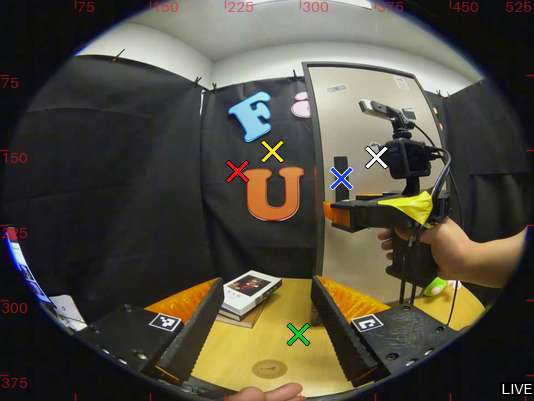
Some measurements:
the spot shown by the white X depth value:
13.4 inches
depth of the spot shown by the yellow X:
35.1 inches
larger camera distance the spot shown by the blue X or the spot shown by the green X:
the spot shown by the green X
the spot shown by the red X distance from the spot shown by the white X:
28.0 inches
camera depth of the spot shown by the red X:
36.2 inches
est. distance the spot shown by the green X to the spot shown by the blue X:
21.5 inches
